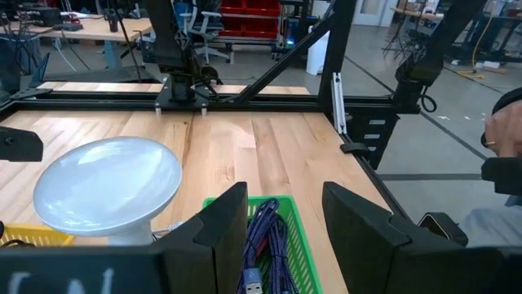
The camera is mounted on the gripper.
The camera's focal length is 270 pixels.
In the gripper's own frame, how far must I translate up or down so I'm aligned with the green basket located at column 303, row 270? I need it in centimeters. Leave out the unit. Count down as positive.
+15.6

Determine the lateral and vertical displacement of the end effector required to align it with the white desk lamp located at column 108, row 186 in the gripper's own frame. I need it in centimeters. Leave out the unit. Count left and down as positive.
+11.7, +3.0

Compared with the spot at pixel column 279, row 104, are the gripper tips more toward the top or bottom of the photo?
bottom

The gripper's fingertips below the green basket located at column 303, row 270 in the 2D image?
no

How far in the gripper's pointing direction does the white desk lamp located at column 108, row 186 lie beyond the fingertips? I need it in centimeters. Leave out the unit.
6.4

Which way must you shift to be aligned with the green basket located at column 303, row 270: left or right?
right

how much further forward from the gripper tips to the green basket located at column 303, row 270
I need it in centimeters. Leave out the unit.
11.8

